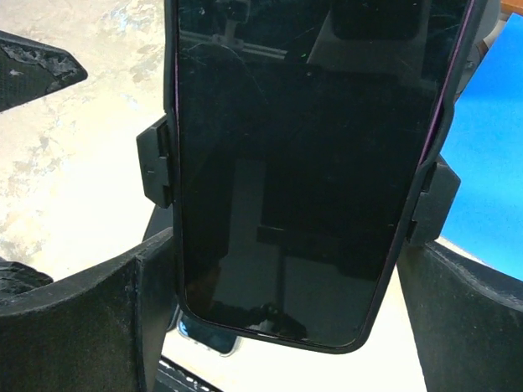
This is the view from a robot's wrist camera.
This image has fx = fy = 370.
<question>how far left or right do the fingers have to go to be in line with the phone seen at <313, 73></question>
<answer>Right by 0.7cm.</answer>
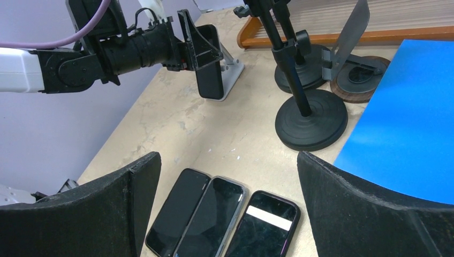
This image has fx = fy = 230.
<question>how far left or right do the fingers have to go to be in line with the phone stand seen at <312, 116></question>
<answer>Right by 12.6cm.</answer>
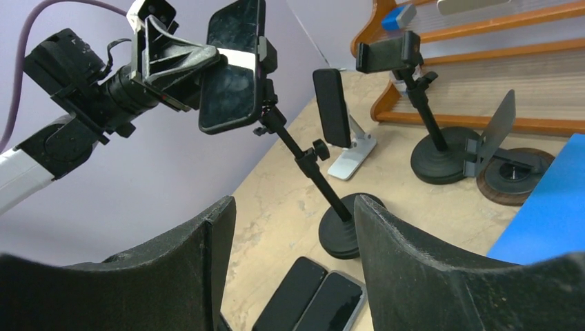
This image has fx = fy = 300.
<question>how far left or right do the fingers have to go to be in line with the phone stand seen at <392, 55></question>
<answer>Right by 11.3cm.</answer>
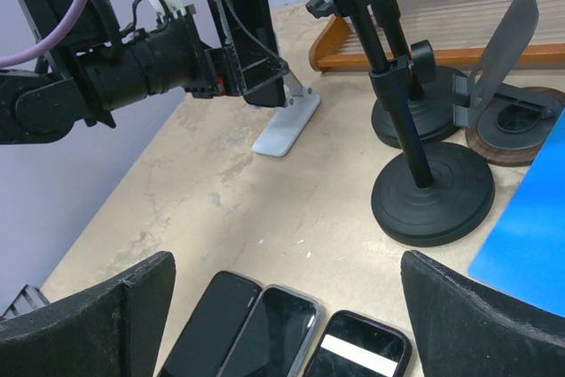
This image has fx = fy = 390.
<question>how far left or right do the fingers have to go to be in line with the phone stand seen at <505, 114></question>
<answer>Right by 20.3cm.</answer>
